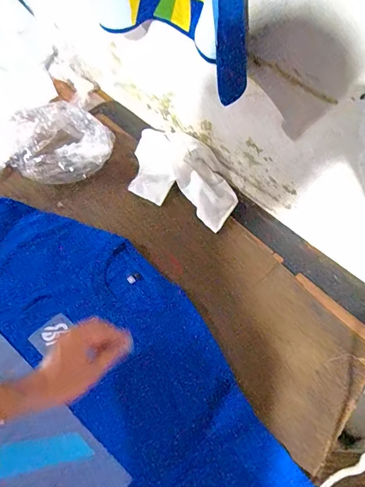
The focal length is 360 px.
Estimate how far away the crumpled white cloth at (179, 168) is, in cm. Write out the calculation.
Edge pixels: (135, 152), (238, 201)
Physical size ≈ 23.5 cm
Apparent size = √((238 - 135)² + (201 - 152)²) = 114 px
Distance from the camera = focal length × physical size / apparent size = 360 × 23.5 / 114 = 74.2 cm
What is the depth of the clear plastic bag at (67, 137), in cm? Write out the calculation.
Edge pixels: (11, 139), (115, 139)
Physical size ≈ 20.5 cm
Apparent size = 115 - 11 = 104 px
Distance from the camera = focal length × physical size / apparent size = 360 × 20.5 / 104 = 71.0 cm
